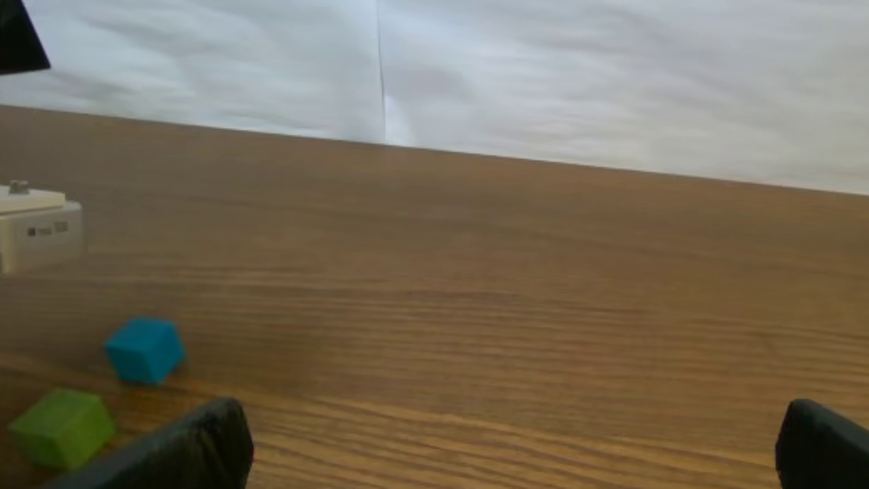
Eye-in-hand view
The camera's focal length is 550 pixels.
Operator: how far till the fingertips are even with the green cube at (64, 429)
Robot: 112 mm.
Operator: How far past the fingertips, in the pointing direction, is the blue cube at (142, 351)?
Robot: 173 mm.
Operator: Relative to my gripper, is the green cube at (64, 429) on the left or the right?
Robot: Left.
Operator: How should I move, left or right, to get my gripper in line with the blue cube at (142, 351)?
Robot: Left.
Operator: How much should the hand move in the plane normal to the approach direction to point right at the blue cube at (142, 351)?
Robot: 217 mm left; 121 mm down.
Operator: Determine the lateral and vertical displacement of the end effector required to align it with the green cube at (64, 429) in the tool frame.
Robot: 216 mm left; 120 mm down.
